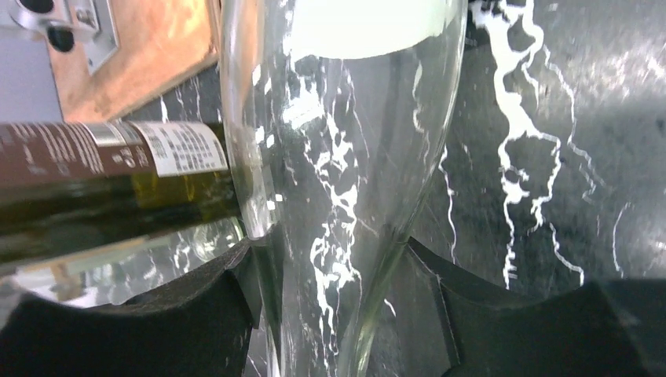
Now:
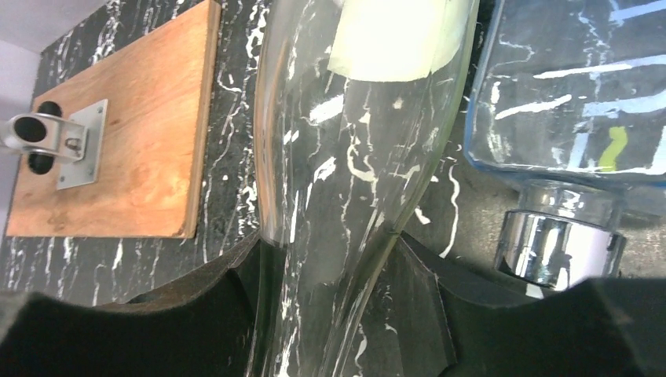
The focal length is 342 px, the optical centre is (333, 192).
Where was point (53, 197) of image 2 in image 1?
[91, 86]
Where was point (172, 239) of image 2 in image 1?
[206, 68]
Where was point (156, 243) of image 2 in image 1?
[193, 82]
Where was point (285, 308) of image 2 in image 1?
out of view
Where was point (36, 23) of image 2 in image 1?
out of view
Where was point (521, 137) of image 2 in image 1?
out of view
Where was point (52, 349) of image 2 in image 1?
on the gripper
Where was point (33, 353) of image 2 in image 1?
on the gripper
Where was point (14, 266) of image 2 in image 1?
hidden
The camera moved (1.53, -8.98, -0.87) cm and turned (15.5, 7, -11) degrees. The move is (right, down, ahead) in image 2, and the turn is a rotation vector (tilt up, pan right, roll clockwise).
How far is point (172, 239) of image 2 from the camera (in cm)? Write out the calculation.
Same point in image 1: (206, 68)
Lens distortion: small
With the camera's turn undone = (206, 68) rotated by (-15.5, -7, 11) degrees = (184, 137)
Disparity in y = 137 - 239 = -102 px
Pixels from centre = 137 - 192 = -55 px
Depth = (focal length * move down - pixels from centre * move ahead) / disparity = (342 * (-8.98) - (-55) * (-0.87)) / (-102) = (-3071.16 - 47.85) / (-102) = -3119.01 / (-102) = 30.6 cm
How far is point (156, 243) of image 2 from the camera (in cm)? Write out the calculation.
Same point in image 1: (193, 82)
Lens distortion: small
With the camera's turn undone = (193, 82) rotated by (-15.5, -7, 11) degrees = (167, 146)
Disparity in y = 146 - 243 = -97 px
Pixels from centre = 146 - 192 = -46 px
Depth = (focal length * move down - pixels from centre * move ahead) / disparity = (342 * (-8.98) - (-46) * (-0.87)) / (-97) = (-3071.16 - 40.02) / (-97) = -3111.18 / (-97) = 32.1 cm
